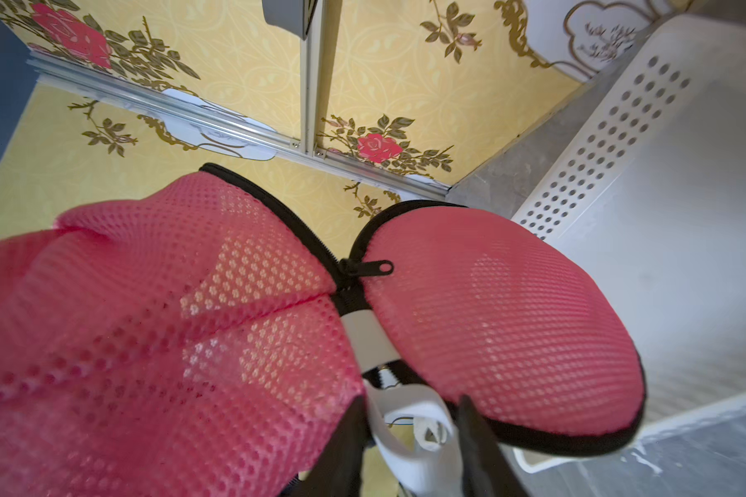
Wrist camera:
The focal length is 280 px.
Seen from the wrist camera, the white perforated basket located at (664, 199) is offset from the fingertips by 26.1 cm right.
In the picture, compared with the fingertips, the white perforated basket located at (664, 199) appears higher.
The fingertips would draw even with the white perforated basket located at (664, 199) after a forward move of 21.7 cm.
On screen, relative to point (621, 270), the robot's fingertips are lower.
